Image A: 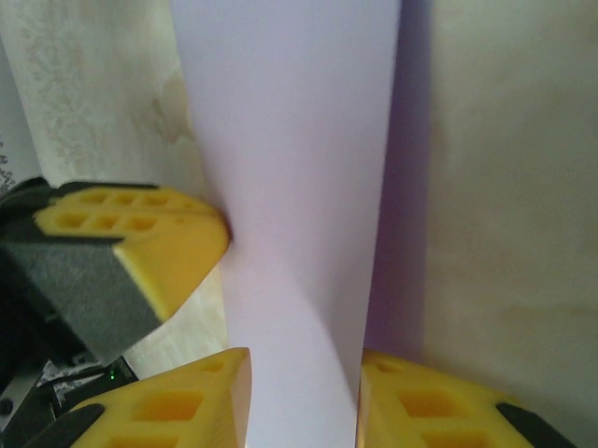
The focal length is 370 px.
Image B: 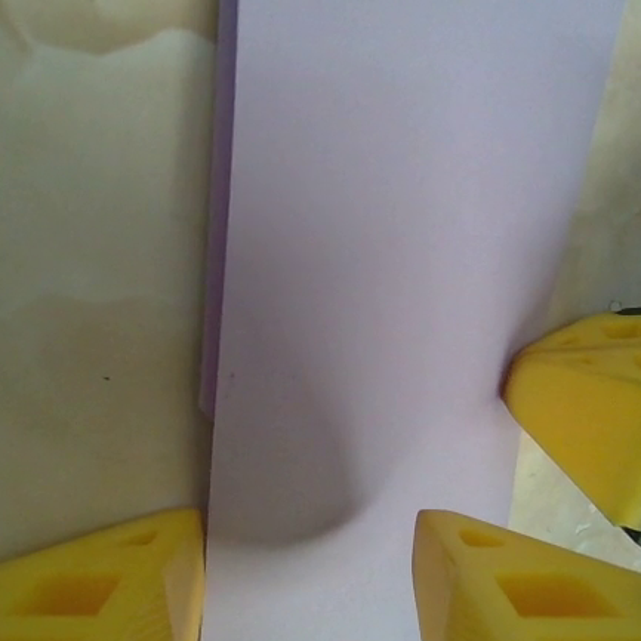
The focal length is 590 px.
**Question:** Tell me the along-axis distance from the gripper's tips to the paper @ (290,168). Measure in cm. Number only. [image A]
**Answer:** 3.7

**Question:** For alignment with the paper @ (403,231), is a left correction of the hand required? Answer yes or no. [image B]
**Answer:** No.

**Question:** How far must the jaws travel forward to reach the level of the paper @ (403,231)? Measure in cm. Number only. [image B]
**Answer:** 3.4

